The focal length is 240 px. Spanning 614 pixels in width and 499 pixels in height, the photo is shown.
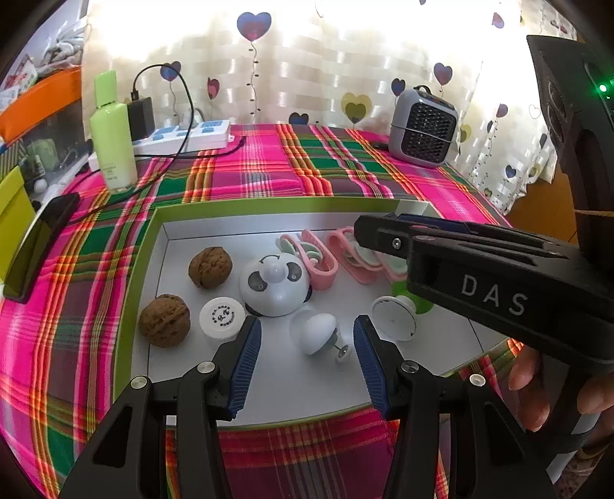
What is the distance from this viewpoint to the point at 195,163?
26.6cm

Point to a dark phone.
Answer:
(38, 245)

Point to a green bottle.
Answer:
(113, 134)

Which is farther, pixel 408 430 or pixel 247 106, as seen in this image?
pixel 247 106

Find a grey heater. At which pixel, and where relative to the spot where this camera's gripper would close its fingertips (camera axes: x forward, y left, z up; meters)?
(422, 126), offset (0.171, -0.185, 0.251)

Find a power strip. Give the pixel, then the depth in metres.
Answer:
(212,139), 0.288 metres

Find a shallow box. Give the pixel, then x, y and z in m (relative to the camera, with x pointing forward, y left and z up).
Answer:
(142, 254), at (0.123, 0.104, 0.004)

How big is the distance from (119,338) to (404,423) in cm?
12.4

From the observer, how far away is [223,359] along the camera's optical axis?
81 mm

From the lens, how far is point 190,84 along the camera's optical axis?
0.330 metres

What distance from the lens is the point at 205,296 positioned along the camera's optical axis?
147 millimetres

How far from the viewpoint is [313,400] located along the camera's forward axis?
11.4 centimetres

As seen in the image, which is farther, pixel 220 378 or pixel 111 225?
pixel 111 225

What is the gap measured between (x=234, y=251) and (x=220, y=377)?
0.117 metres

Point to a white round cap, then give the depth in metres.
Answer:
(222, 317), 0.119 metres

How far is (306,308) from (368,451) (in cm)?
9.9

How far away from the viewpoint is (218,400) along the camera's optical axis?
2.46 inches

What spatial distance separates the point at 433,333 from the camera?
149mm

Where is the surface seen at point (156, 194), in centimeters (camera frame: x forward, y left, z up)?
(21.5, 16.6, 7.3)

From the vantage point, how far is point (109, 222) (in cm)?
18.0

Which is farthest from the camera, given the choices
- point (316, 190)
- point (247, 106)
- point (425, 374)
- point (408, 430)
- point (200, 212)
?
point (247, 106)

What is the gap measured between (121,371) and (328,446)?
0.368 ft

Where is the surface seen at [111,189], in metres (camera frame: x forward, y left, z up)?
(0.205, 0.238, 0.087)
